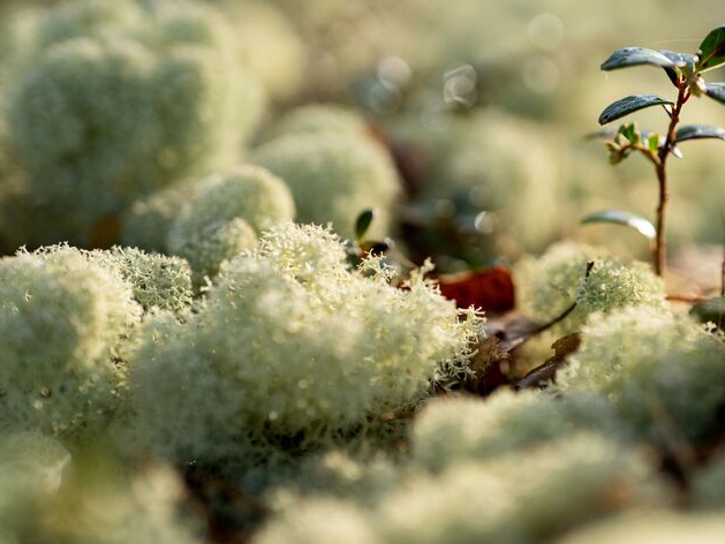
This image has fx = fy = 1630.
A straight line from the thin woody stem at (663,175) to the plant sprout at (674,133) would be 12 mm long.
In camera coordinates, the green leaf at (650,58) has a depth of 323 mm.
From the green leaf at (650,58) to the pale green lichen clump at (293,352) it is 93 mm.
